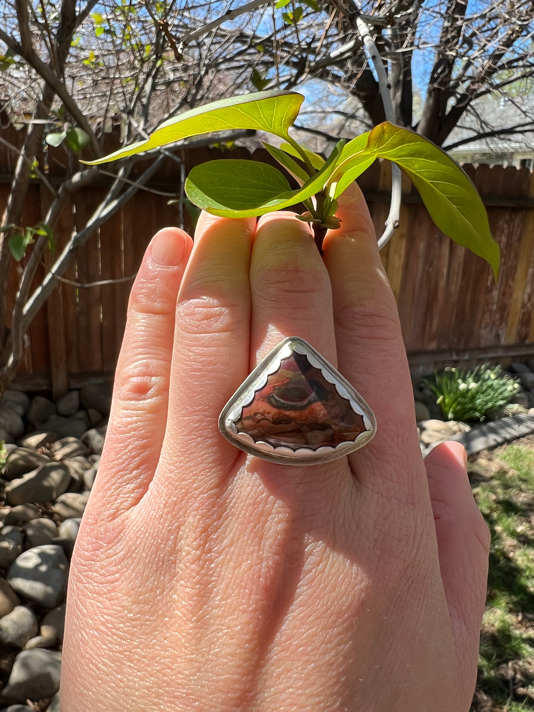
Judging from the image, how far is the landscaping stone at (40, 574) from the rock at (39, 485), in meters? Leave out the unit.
0.284

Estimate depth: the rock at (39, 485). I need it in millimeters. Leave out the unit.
1437

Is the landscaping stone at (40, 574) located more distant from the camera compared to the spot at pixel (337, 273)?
Yes

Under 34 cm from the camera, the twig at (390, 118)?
No

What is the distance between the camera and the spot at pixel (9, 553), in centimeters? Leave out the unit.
122.9

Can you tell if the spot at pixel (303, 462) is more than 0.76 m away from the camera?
No

